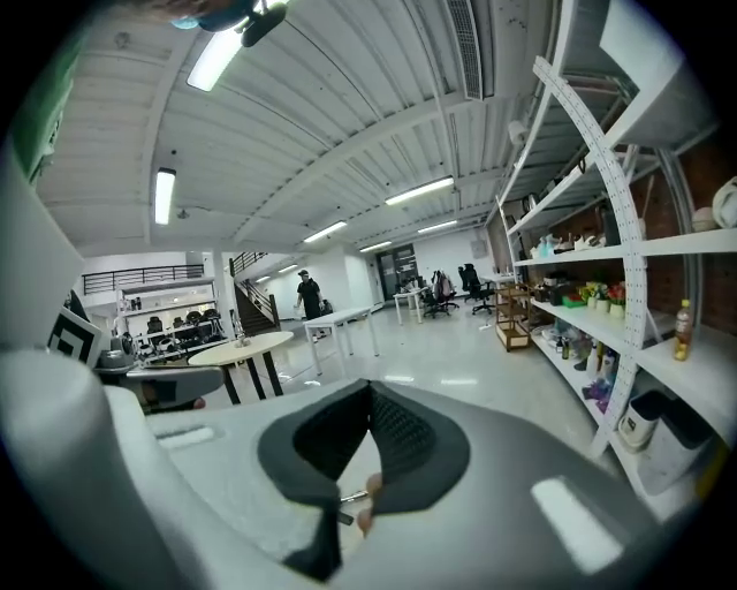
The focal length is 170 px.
**Question:** Between the spot at 395,227 and the spot at 332,343, what's closest to the camera?
Options: the spot at 395,227 | the spot at 332,343
**Answer:** the spot at 332,343

**Question:** Determine whether the spot at 365,327 or the spot at 227,355 is closer to the camera.
Options: the spot at 365,327 | the spot at 227,355
**Answer:** the spot at 227,355

**Question:** Is the spot at 351,227 more remote from the camera than the spot at 220,320?
Options: No | Yes
**Answer:** Yes

**Question:** Quick one: depth of the spot at 410,228?
Options: 1.26 meters | 2.53 meters | 5.06 meters
**Answer:** 5.06 meters

